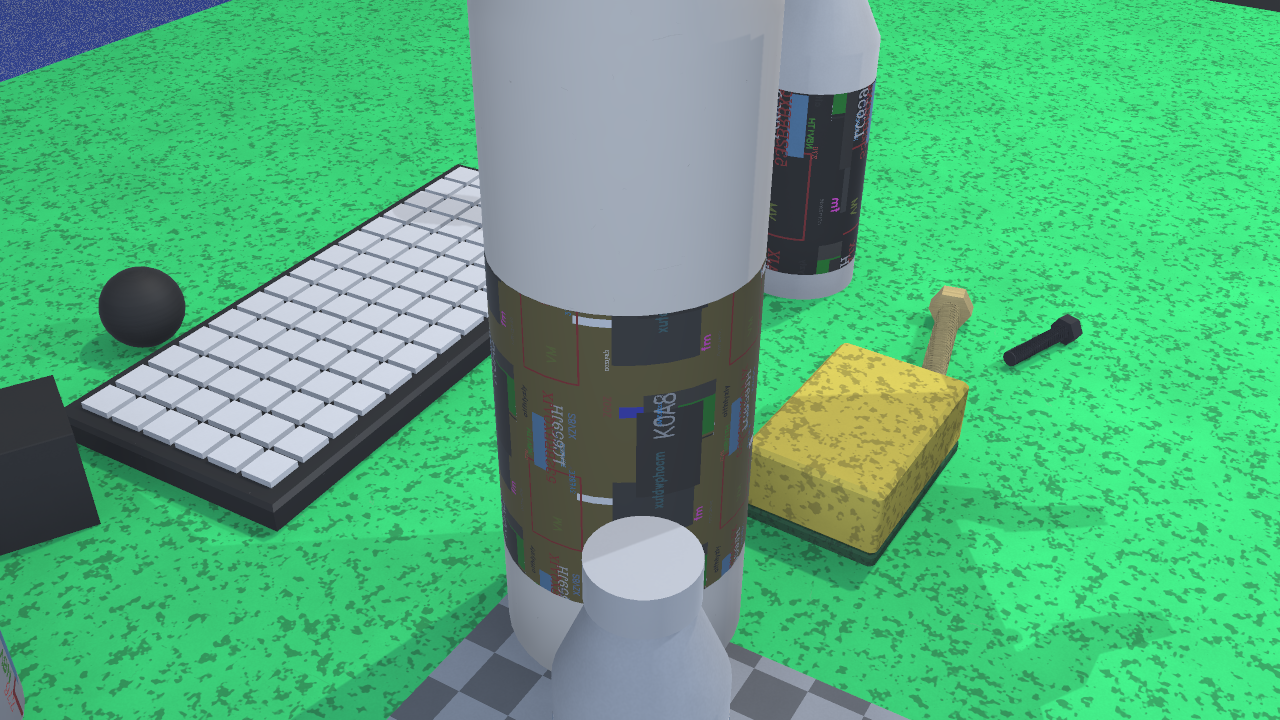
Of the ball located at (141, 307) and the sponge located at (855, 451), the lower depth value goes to the sponge.
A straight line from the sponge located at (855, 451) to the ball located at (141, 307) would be 0.343 metres long.
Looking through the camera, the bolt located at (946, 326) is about 0.617 metres away.
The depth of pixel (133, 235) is 0.718 metres.
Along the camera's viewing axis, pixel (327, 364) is 0.581 metres out.
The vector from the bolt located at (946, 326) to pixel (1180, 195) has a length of 0.254 metres.
